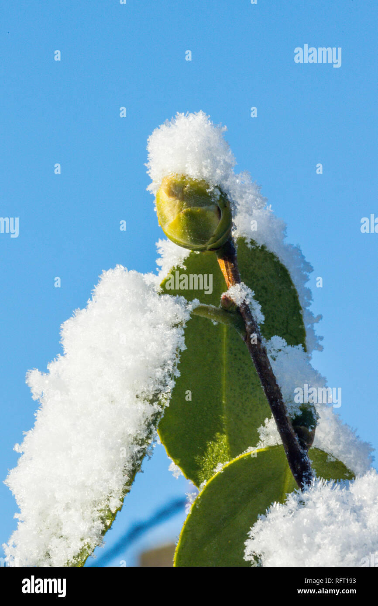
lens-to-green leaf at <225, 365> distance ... 7 inches
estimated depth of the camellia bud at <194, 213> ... 6 inches
